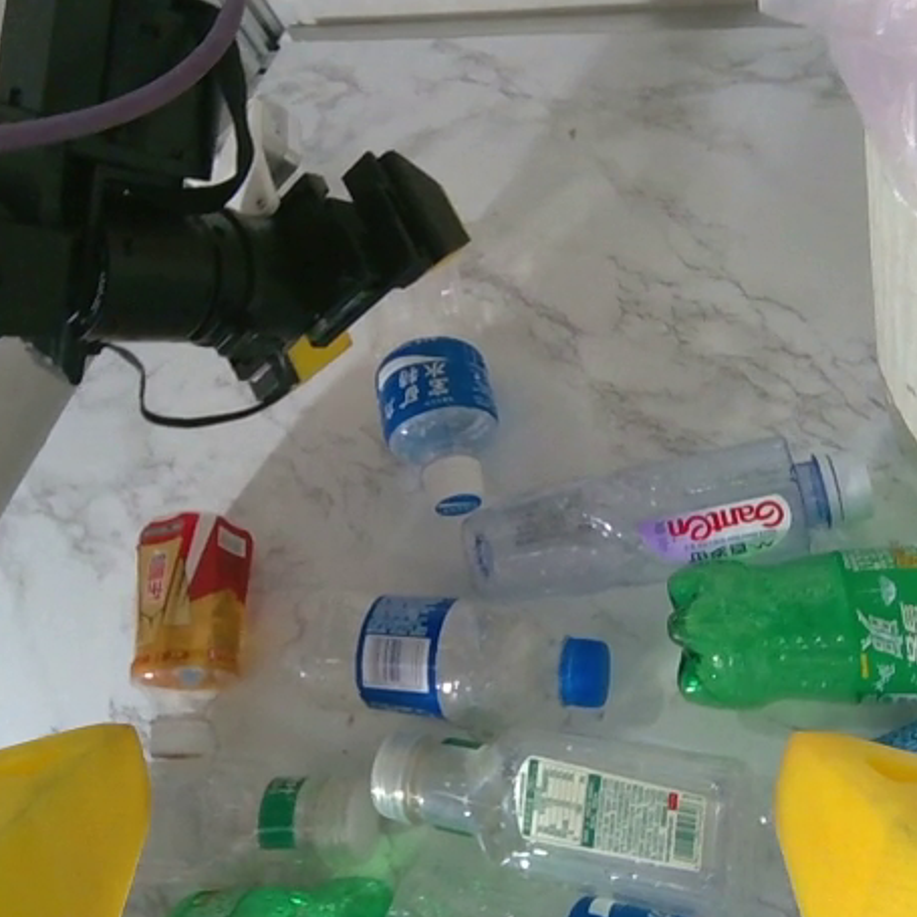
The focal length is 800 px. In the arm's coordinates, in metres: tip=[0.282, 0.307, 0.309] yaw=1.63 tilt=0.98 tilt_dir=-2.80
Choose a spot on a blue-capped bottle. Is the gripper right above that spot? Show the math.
Blue-capped bottle: pixel (458, 662)
Spot straight below the gripper: (719, 849)
Error right in the image ~ -0.104 m
Error up in the image ~ 0.078 m
Image right, in the arm's axes = (cos(yaw), sin(yaw)) = (cos(1.63), sin(1.63)) = (-0.059, 0.998)
Image up, in the arm's axes = (-sin(yaw), cos(yaw)) = (-0.998, -0.059)
Move = error right * image right + error up * image up = -0.104 * (-0.059, 0.998) + 0.078 * (-0.998, -0.059) = (-0.072, -0.108) m
Target = tip + move = (0.282, 0.307) + (-0.072, -0.108) = (0.210, 0.199) m
Distance to move = sqrt((-0.072)**2 + (-0.108)**2) = 0.130 m
Lined up (within 0.02 m)? 0.130 >= 0.02, so no
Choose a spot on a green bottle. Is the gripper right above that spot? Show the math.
Green bottle: pixel (871, 621)
Spot straight below the gripper: (719, 849)
Error right in the image ~ 0.066 m
Error up in the image ~ 0.075 m
Image right, in the arm's axes = (cos(yaw), sin(yaw)) = (cos(1.63), sin(1.63)) = (-0.059, 0.998)
Image up, in the arm's axes = (-sin(yaw), cos(yaw)) = (-0.998, -0.059)
Move = error right * image right + error up * image up = 0.066 * (-0.059, 0.998) + 0.075 * (-0.998, -0.059) = (-0.079, 0.061) m
Target = tip + move = (0.282, 0.307) + (-0.079, 0.061) = (0.203, 0.368) m
Distance to move = sqrt((-0.079)**2 + 0.061**2) = 0.100 m
Lined up (within 0.02 m)? 0.100 >= 0.02, so no
